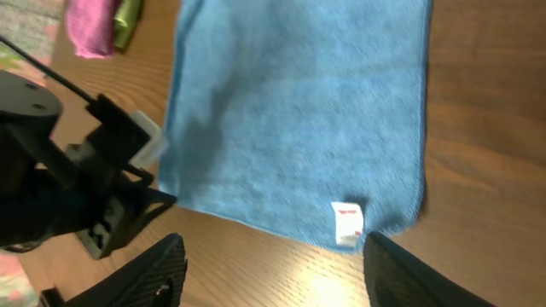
**From the wrist camera view, is the cloth seen at [294, 124] on the gripper's left side? Write 1 for yes and 0 for no.**
0

